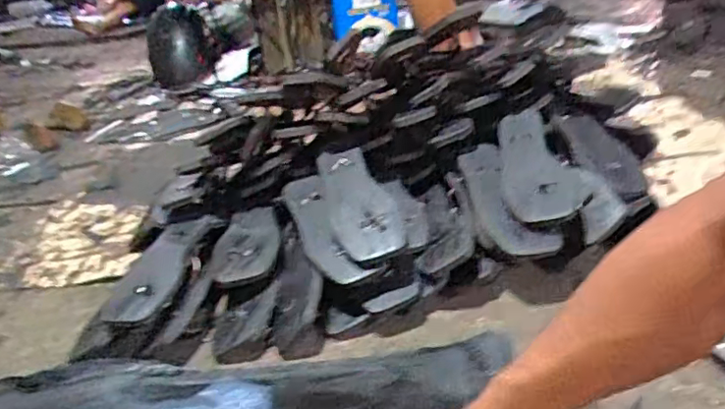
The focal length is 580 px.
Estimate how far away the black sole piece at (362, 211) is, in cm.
84.5
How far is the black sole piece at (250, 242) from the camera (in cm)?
88.9
